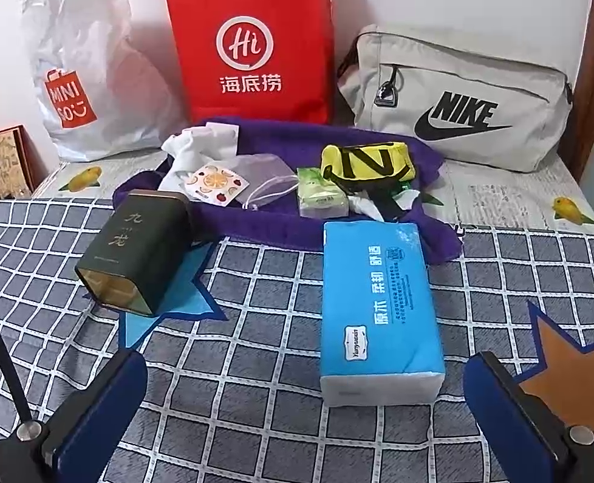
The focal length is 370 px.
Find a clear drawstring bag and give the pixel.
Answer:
[265, 181]

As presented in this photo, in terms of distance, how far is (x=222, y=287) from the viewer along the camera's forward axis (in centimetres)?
36.5

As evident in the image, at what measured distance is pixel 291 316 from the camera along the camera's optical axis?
0.340 m

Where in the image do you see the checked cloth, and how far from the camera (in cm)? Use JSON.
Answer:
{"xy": [274, 470], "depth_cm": 23.9}

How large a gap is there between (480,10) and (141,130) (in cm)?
60.4

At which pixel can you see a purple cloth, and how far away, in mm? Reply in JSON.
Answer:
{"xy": [278, 225], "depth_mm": 386}

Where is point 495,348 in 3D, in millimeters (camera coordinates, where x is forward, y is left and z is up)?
(294, -179, -96)

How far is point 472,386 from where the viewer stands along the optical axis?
0.095 meters

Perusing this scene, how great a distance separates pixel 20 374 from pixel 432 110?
59.8 cm

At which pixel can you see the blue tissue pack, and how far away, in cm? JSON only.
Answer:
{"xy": [381, 312], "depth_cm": 26.5}

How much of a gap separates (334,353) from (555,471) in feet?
0.656

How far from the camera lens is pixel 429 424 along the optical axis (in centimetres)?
25.1

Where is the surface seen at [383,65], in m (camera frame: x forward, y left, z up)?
(0.487, -0.123, 0.253)

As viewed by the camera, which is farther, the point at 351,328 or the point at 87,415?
the point at 351,328

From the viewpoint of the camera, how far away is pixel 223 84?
1.752ft

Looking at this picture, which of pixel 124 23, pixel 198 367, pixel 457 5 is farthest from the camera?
pixel 457 5

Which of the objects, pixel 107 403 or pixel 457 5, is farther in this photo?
pixel 457 5

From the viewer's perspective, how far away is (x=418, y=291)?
0.276 meters

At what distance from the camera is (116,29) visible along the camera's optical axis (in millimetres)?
432

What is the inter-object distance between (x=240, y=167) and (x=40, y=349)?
326mm

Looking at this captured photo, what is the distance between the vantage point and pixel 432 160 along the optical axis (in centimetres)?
48.0

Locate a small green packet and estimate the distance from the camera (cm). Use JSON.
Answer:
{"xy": [321, 195], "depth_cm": 41.3}
